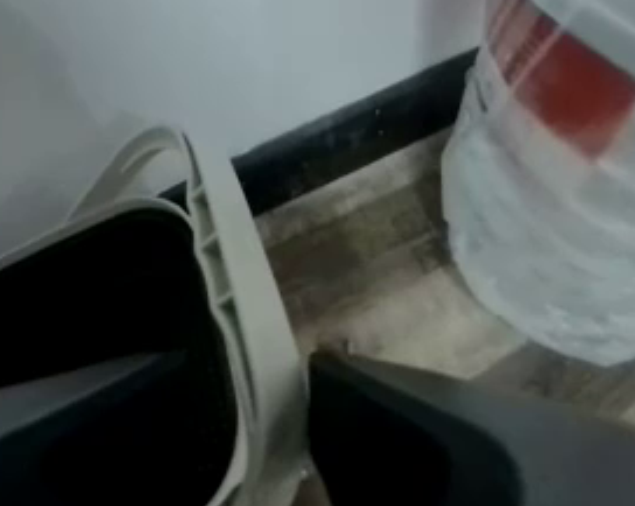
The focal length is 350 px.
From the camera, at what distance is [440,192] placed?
392mm

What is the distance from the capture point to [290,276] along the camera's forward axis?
380 mm

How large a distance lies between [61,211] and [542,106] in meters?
0.387

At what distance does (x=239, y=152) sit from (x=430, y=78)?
0.706 ft

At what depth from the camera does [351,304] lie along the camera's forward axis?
0.363m

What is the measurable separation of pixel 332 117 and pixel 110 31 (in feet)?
0.716

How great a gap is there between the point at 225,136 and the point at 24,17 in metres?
0.190

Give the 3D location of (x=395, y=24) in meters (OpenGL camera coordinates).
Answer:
(0.077, 0.193, -0.270)

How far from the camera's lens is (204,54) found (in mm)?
219

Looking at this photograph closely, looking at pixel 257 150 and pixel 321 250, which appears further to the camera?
pixel 321 250

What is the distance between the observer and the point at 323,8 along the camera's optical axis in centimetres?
22.8

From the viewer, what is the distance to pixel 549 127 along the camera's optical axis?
0.571ft

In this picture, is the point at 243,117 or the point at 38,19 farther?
the point at 243,117

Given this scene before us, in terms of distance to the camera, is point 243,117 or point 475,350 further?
point 475,350

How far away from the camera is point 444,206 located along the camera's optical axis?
1.114 ft

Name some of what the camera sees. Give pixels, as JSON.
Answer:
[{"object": "red band", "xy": [568, 82]}]

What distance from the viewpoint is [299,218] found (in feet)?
1.313

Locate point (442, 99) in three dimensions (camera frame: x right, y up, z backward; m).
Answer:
(0.146, 0.166, -0.372)
